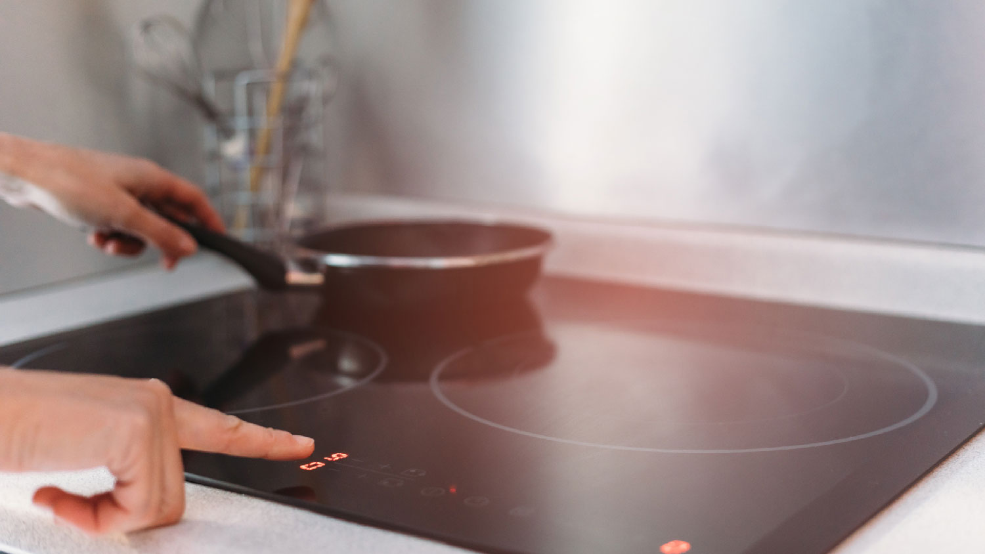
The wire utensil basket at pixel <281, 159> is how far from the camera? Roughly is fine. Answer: The distance from the camera to the wire utensil basket at pixel <281, 159> is 1.11 m.
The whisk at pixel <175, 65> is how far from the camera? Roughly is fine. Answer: The distance from the camera to the whisk at pixel <175, 65> is 1.11 m.
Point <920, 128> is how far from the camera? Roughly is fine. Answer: The distance from the camera to point <920, 128> is 0.92 m.
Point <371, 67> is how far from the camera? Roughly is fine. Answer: The distance from the camera to point <371, 67> is 1.17 m.
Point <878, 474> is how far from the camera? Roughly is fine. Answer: The distance from the camera to point <878, 474> is 0.66 m.
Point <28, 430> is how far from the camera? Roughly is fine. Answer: The distance from the camera to point <28, 430> is 0.60 m.
